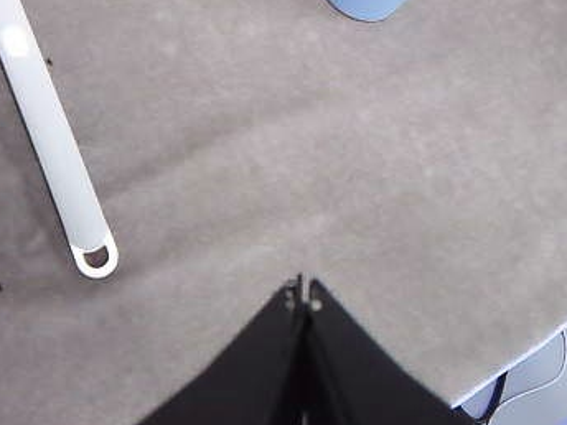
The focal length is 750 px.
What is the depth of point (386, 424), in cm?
8.3
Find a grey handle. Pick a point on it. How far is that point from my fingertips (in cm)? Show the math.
Where the fingertips would meet: pixel (302, 305), depth ≈ 13.3 cm
Grey handle: pixel (71, 190), depth ≈ 35.1 cm
Forward = object depth - fingertip depth = 35.1 - 13.3 = 21.8 cm
Right of the fingertips ≈ -10.8 cm
Down from the fingertips ≈ -1.0 cm
Straight-line distance = √(forward² + right² + down²) = √(21.8² + (-10.8)² + (-1.0)²) = 24.3 cm
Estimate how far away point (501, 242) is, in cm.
43.1
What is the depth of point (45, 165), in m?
0.356
